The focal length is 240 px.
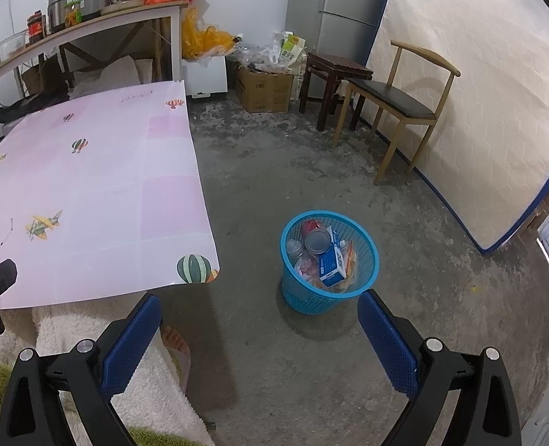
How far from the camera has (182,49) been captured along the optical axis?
1.272 m

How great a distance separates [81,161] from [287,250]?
1.501 ft

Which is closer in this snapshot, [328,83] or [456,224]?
[456,224]

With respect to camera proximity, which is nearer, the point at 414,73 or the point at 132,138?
the point at 132,138

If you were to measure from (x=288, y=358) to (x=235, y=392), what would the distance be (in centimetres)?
16.4

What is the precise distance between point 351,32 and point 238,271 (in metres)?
1.752

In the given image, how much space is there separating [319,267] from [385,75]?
1473mm

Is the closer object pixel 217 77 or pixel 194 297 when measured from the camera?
pixel 194 297

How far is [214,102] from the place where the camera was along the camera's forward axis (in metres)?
1.523

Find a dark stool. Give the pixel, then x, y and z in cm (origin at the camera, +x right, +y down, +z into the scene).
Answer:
(334, 73), at (32.9, -79.1, 109.1)

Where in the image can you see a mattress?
(478, 104)

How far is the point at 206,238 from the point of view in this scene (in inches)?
8.75

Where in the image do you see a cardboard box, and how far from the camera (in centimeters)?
(264, 87), 132.5 centimeters

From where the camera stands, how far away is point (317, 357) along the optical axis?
57.5cm

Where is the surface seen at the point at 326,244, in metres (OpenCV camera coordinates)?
(0.118, 0.048, 0.540)

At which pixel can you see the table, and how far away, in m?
(102, 188), 0.243 m

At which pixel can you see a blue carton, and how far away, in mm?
[332,265], 492 mm

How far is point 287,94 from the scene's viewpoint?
55.42 inches

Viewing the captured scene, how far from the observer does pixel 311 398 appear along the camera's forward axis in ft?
1.635

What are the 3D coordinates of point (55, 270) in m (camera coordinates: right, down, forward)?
(-0.213, 0.047, 0.163)

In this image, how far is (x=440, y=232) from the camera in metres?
0.963

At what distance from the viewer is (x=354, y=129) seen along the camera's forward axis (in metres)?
1.468

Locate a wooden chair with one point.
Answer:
(399, 100)
